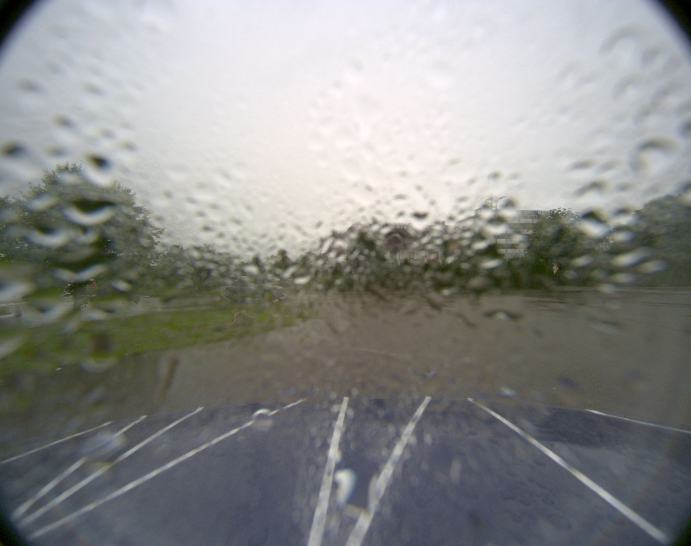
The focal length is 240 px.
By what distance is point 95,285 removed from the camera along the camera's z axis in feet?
29.8

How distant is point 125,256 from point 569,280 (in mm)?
37097

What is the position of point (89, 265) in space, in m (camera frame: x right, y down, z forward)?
(-8.87, -0.36, 8.35)

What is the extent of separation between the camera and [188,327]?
8348 mm

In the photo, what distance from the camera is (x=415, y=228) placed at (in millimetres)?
52376

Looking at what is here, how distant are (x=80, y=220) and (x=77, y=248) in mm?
888

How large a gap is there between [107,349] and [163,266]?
5.76 m

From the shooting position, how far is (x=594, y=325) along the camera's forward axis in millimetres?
7496

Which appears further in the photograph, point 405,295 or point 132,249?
point 405,295

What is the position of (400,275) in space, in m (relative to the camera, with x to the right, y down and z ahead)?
(5.62, -0.03, 25.46)

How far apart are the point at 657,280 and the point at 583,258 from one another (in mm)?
5847

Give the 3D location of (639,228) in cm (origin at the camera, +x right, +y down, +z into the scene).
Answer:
(3787, -615, 3139)

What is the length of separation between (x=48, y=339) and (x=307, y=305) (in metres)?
10.6

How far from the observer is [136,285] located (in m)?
8.91

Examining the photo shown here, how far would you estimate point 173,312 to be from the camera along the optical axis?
45.6 ft

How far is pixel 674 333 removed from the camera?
6.33m

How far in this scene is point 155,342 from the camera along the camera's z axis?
621cm

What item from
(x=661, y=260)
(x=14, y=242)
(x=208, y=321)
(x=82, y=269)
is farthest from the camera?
(x=661, y=260)

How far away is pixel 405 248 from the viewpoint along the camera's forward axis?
156 feet

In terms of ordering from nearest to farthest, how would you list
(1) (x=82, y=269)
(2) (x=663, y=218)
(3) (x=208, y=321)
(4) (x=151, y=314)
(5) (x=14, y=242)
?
(5) (x=14, y=242)
(1) (x=82, y=269)
(3) (x=208, y=321)
(4) (x=151, y=314)
(2) (x=663, y=218)

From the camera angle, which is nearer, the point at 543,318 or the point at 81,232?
the point at 81,232

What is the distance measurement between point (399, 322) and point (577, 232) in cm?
2821

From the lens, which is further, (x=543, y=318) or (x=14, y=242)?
(x=543, y=318)
